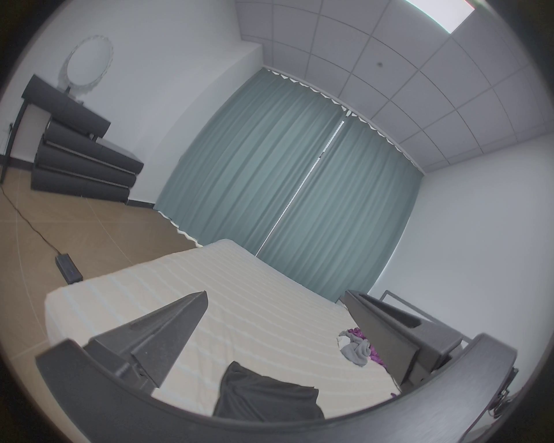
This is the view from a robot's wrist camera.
Input: Need depth of the spot at (396, 139) from the camera. Measure in meters. Reply in plain English.
Output: The image puts the spot at (396, 139) at a depth of 1.78 meters.
Input: From where this photo was taken, how far away is the spot at (291, 219)? Measure in meters. Reply in plain English.
Output: The z-distance from the camera to the spot at (291, 219) is 1.85 meters.
Input: Please tell me the depth of the spot at (168, 124) as seen from the camera. Measure in meters. Reply in plain English.
Output: The spot at (168, 124) lies at roughly 1.35 meters from the camera.
Input: Now find how far the spot at (168, 124) is from the spot at (291, 219). Measure in meters. Reply in plain English.
Output: The Euclidean distance from the spot at (291, 219) to the spot at (168, 124) measures 1.93 meters.
Input: Estimate how far from the lens the spot at (242, 227) is. Measure in meters. Reply in plain English.
Output: From the viewpoint of this photo, the spot at (242, 227) is 1.84 meters away.
